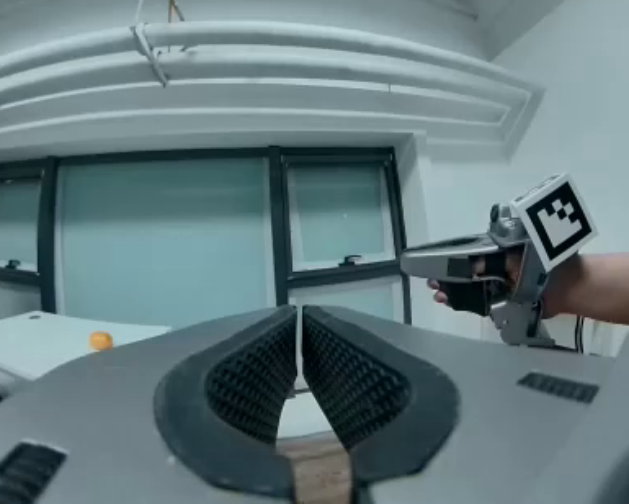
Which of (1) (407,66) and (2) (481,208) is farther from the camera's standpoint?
(2) (481,208)

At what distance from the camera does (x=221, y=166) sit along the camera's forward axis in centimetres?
155.3

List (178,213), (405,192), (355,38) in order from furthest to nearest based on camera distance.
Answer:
(405,192) > (178,213) > (355,38)

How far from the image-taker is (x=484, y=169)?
68.85 inches

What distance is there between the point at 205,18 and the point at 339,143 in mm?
1299

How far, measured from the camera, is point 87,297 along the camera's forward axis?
55.43 inches

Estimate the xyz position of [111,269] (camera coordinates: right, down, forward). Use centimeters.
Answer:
(-138.3, 19.5, 143.8)

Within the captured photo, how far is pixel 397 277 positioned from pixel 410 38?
1.909m

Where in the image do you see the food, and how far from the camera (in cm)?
(103,341), 80.2 cm

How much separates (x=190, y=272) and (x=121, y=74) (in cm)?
126.0

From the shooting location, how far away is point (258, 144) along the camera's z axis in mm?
1497

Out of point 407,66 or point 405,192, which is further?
point 405,192

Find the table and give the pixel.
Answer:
(43, 339)

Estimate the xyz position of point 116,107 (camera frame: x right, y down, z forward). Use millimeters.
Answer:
(-1206, -804, 1044)

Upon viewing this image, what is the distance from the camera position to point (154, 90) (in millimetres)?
1017

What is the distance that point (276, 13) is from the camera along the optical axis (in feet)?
3.815

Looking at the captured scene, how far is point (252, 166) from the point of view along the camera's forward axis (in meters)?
1.603

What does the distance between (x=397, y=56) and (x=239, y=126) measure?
950mm

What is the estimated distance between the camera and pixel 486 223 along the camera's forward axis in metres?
1.772
